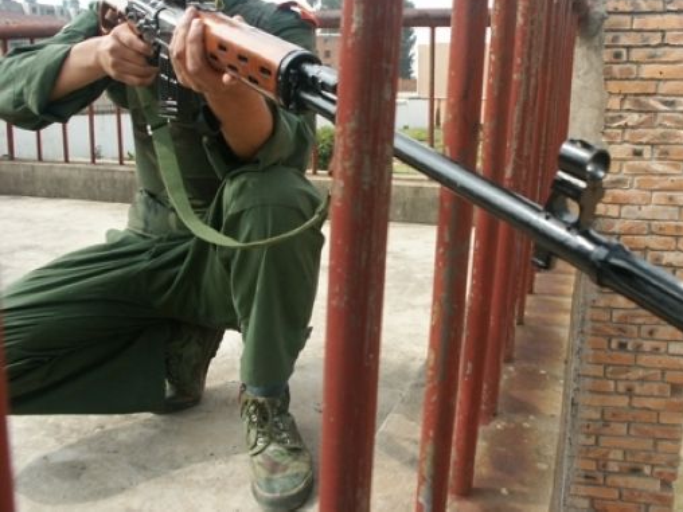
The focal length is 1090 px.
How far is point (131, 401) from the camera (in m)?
2.089
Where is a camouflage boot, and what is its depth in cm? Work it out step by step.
Position in the image: (188, 364)
Edge pixels: (174, 411), (199, 325)
Apparent size = √((199 − 174)² + (411 − 325)²) = 90 px
Physical size ≈ 18.0 cm
Distance from the camera = focal length × physical size ÷ apparent size = 1090 × 18.0 ÷ 90 = 218.0 cm
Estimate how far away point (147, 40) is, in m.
1.831
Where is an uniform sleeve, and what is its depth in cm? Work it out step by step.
Position in the image: (287, 121)
Edge pixels: (281, 7), (289, 165)
Apparent size = √((289 − 281)² + (165 − 7)²) = 158 px
Physical size ≈ 29.5 cm
Distance from the camera = focal length × physical size ÷ apparent size = 1090 × 29.5 ÷ 158 = 203.5 cm
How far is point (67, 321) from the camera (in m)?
2.050
